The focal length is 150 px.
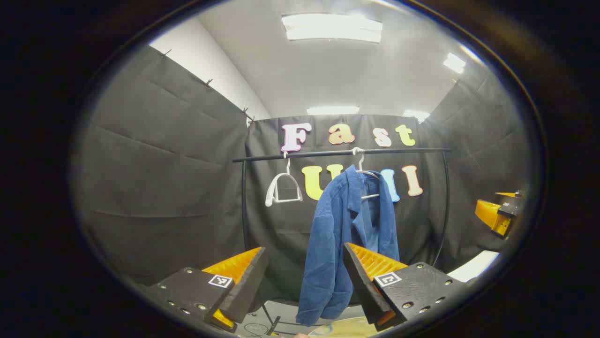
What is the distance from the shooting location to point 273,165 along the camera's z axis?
1.327 m

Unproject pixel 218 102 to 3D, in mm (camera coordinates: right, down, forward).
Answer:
(-738, -695, 1078)

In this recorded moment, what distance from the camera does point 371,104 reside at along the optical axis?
244.9cm

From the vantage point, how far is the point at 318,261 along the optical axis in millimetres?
336

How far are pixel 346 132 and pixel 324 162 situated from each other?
406 mm

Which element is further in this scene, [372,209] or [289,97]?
[289,97]

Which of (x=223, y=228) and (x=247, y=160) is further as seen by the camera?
(x=223, y=228)

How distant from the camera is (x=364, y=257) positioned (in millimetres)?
109

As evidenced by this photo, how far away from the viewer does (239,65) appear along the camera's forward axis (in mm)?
1632

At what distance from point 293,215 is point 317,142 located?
0.759m

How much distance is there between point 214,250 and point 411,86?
3.492 meters

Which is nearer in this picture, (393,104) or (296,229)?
(296,229)

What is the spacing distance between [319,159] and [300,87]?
184.7 cm

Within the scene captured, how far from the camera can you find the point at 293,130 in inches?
56.29

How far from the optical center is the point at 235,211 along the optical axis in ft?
3.682

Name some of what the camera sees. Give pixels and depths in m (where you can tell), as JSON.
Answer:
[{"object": "black rail", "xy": [337, 153], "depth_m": 0.551}, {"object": "empty white hanger", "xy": [283, 188]}, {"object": "blue jacket", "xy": [344, 234], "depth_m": 0.384}]

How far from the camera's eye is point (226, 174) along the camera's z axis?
112.4cm

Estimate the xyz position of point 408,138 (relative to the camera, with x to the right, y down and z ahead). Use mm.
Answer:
(1033, -344, 1127)
